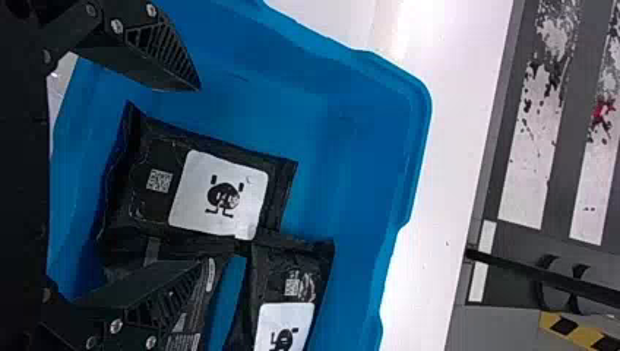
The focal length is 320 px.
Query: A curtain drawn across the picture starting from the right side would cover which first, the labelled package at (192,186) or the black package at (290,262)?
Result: the black package
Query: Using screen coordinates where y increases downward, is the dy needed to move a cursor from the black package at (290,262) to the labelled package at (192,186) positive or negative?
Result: negative
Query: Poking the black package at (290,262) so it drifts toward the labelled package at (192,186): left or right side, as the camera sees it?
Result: right
